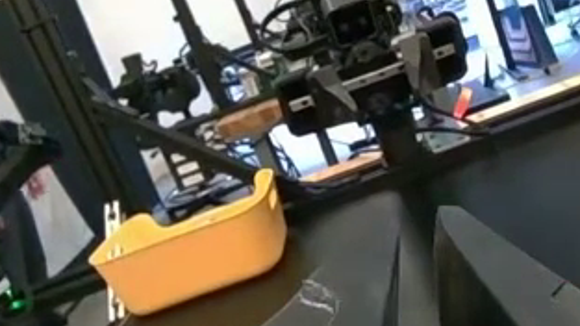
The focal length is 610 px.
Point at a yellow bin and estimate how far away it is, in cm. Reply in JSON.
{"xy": [163, 265], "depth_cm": 62.5}
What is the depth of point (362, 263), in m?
0.08
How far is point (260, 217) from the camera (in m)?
0.63
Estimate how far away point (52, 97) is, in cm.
73.1
